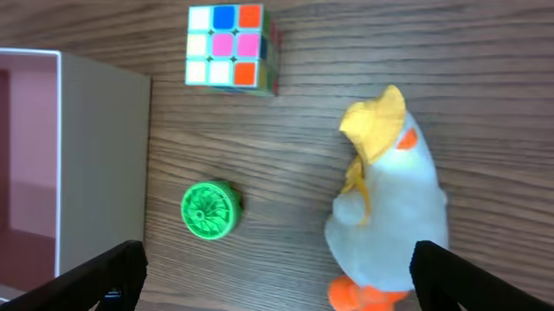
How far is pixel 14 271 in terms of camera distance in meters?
0.293

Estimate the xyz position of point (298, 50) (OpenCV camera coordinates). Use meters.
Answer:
(0.020, -0.089, 0.239)

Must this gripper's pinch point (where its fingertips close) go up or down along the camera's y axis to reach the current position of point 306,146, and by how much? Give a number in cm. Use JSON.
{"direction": "up", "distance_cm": 4.2}

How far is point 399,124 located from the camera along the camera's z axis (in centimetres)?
17.3

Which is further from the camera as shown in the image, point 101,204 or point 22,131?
point 22,131

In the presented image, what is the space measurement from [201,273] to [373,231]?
183mm

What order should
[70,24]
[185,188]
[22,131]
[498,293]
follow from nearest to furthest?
[498,293]
[185,188]
[70,24]
[22,131]

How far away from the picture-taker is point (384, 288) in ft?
0.556

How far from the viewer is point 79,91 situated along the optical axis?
20.4cm

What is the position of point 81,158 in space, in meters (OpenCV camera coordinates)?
(-0.146, 0.003, 0.211)

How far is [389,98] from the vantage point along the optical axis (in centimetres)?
17.9

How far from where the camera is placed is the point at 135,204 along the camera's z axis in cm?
27.1

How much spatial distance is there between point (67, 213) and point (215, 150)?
12.3cm

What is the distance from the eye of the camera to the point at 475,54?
0.206 m

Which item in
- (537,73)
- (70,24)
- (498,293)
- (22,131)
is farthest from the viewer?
(22,131)

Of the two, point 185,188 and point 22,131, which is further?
point 22,131

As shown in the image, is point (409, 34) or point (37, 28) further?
point (37, 28)

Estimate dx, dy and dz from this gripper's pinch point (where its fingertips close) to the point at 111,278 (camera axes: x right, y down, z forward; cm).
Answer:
(-4.5, -0.1, -1.8)

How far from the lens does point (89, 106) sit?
213 mm

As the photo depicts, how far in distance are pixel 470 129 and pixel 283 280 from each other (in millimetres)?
198

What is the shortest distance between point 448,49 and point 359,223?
0.149m

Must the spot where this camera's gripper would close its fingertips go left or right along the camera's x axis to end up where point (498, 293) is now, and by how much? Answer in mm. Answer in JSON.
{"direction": "right", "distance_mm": 49}

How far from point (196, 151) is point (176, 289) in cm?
14.4

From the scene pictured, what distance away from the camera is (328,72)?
23.3cm

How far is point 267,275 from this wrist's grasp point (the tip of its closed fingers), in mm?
180

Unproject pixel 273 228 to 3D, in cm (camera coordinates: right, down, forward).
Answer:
(0.0, 6.7, 25.3)

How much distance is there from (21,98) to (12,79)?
0.079ft
